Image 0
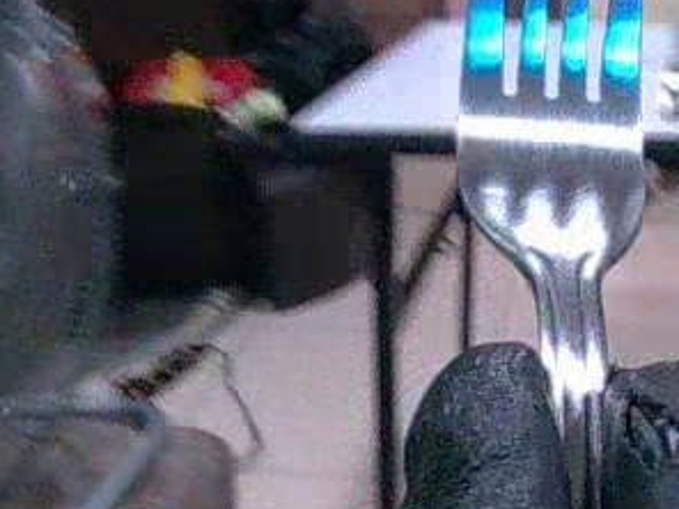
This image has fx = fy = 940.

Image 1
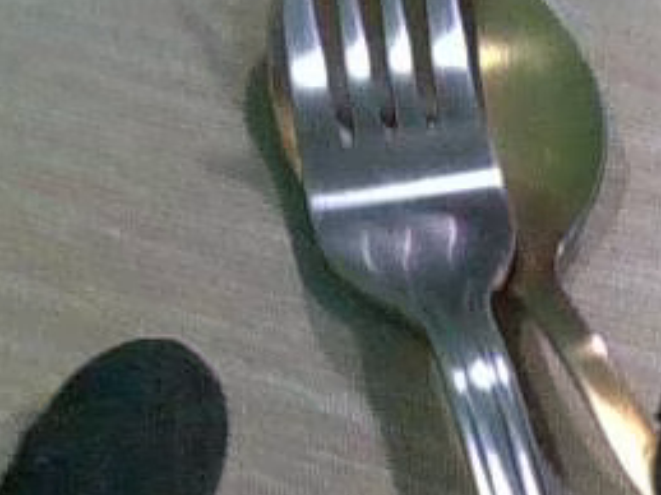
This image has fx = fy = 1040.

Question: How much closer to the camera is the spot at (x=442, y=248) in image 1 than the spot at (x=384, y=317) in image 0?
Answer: 78 cm

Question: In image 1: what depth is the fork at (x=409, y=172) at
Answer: 13 cm

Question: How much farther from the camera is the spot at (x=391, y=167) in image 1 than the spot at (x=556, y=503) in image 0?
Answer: 7 cm

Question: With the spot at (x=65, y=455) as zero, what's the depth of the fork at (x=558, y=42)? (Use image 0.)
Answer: -72 cm

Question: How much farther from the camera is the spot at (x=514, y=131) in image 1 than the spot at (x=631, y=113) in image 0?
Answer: 2 cm

